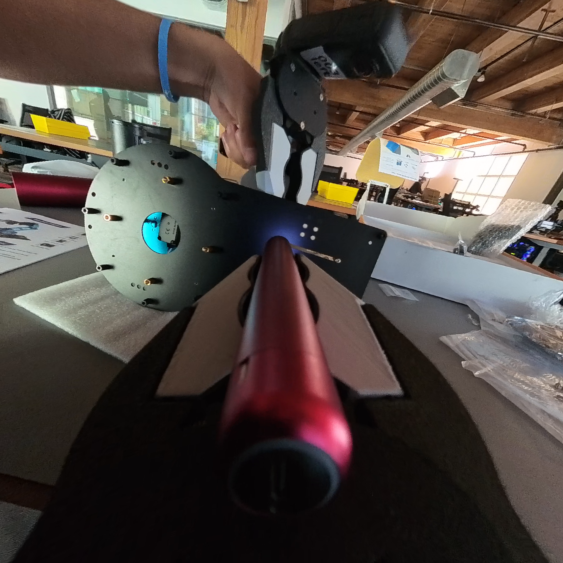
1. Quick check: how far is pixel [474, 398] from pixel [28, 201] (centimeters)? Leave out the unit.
74.2
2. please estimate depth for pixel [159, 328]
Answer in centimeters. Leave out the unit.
22.3
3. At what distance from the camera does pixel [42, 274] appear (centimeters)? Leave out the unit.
27.2
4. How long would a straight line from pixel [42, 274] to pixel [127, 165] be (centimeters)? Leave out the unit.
17.3
